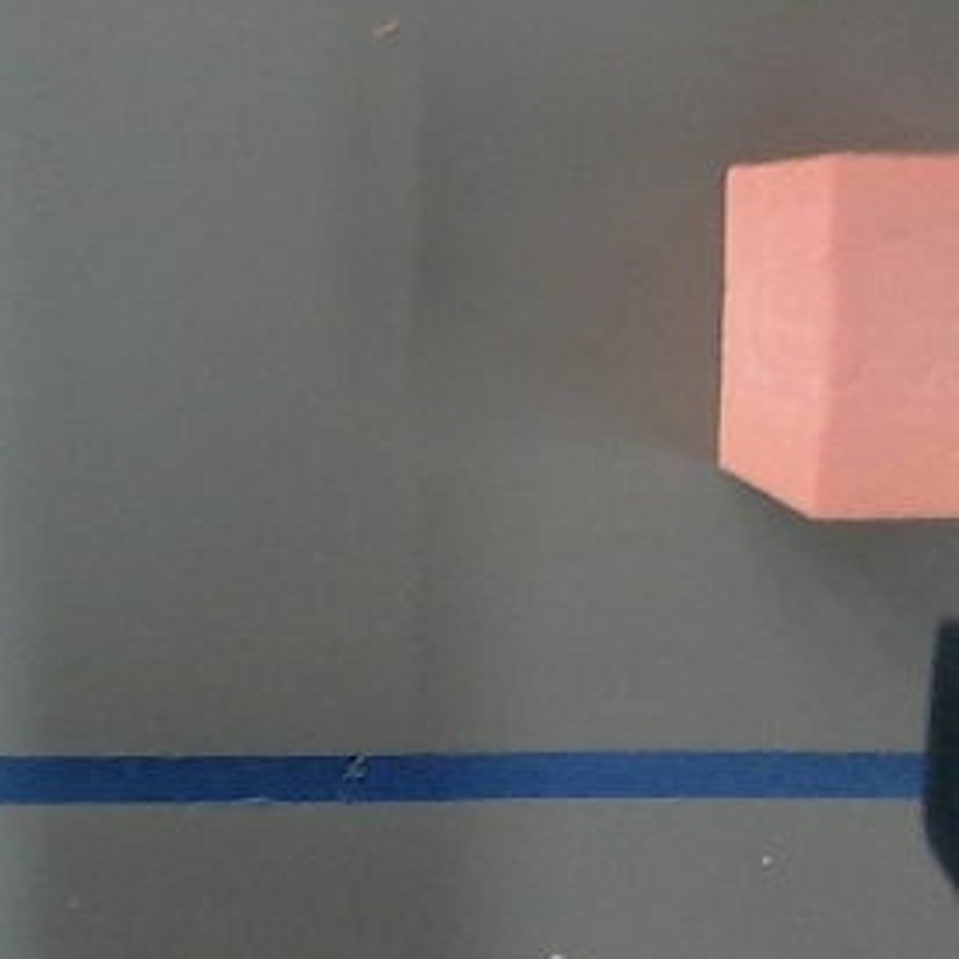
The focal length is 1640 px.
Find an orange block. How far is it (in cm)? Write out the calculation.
Position in the image: (929, 309)
Edge pixels: (931, 155), (931, 516)
Size in the image = 516 - 155 = 361 px
Real size ~ 6.4 cm
Distance from the camera = focal length * real size / size in the image = 1640 * 6.4 / 361 = 29.1 cm
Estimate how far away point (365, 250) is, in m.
0.345
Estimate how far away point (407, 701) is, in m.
0.347
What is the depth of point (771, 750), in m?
0.351
